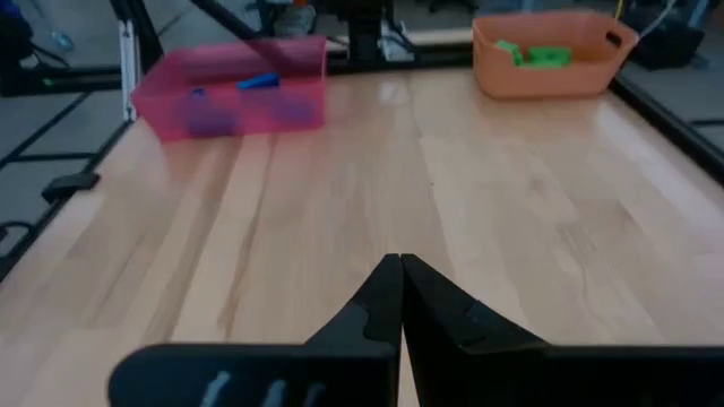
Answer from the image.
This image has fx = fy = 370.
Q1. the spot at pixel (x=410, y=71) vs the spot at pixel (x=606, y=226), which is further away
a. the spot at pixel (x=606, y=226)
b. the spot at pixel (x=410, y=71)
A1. b

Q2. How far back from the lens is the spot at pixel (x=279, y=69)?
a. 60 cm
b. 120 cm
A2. a

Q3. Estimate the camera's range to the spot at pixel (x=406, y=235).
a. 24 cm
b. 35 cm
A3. b

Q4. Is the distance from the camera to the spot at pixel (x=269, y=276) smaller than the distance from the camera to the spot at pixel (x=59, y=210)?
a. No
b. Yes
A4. b

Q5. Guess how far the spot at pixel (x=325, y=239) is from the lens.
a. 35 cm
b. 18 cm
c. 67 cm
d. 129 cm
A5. a

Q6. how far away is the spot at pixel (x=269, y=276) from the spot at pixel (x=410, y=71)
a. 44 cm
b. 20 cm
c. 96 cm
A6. a

